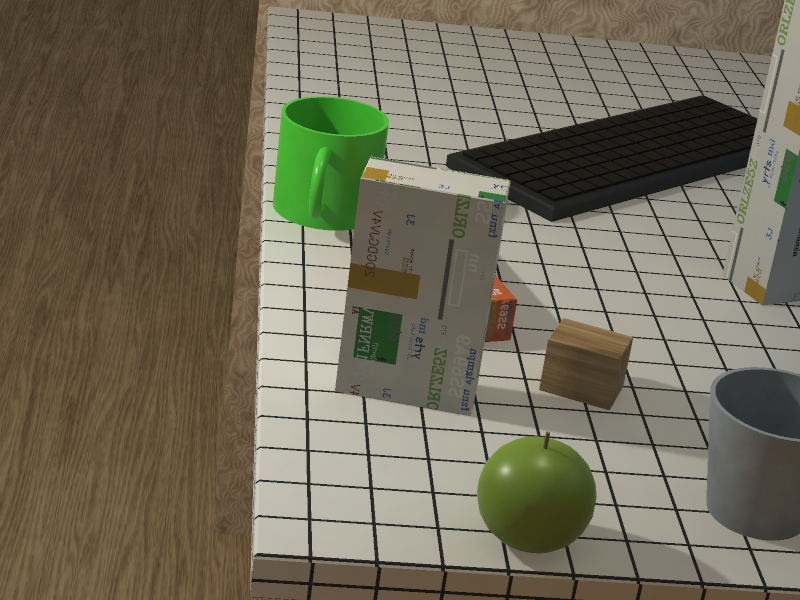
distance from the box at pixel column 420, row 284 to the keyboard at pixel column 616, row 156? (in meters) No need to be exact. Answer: 0.5
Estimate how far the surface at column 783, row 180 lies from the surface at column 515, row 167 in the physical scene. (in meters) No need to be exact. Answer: 0.3
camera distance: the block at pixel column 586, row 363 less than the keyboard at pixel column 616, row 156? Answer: yes
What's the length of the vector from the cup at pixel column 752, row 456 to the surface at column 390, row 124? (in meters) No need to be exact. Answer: 0.7
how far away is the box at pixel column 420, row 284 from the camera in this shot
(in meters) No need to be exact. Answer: 1.1
